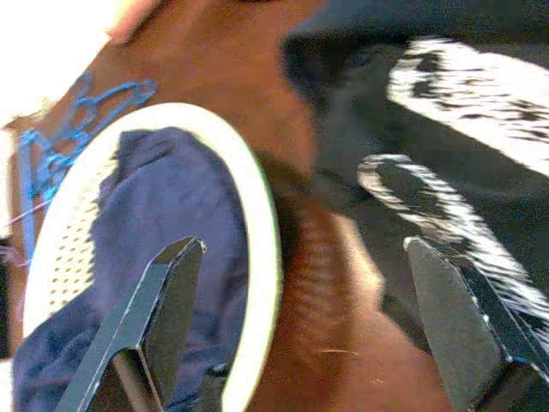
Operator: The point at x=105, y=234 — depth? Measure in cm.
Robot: about 29.8 centimetres
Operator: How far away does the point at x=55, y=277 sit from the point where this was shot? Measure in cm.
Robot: about 33.8 centimetres
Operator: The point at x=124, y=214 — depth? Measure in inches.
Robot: about 11.6 inches
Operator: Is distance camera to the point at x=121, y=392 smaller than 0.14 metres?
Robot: yes
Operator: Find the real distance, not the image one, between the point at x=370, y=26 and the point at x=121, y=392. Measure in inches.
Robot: about 7.6 inches
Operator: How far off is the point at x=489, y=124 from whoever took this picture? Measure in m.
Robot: about 0.158 metres
